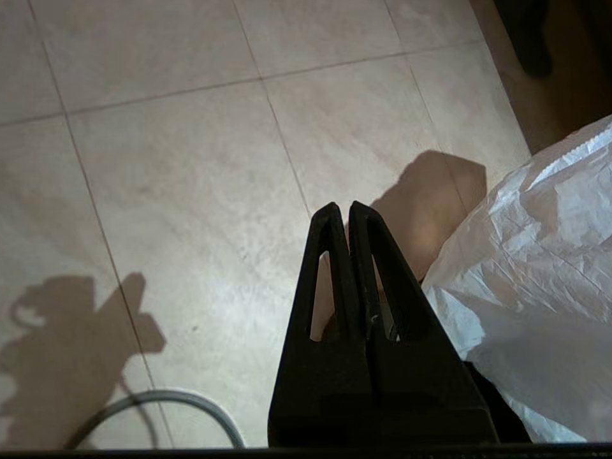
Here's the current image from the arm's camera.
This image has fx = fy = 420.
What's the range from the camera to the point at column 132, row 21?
67.4 centimetres

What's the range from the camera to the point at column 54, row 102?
61.3 centimetres

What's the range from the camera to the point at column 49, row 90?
61.4 centimetres

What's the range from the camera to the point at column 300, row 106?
73.8 centimetres

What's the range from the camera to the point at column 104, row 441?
54.4 centimetres

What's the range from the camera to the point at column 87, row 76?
63.5 centimetres

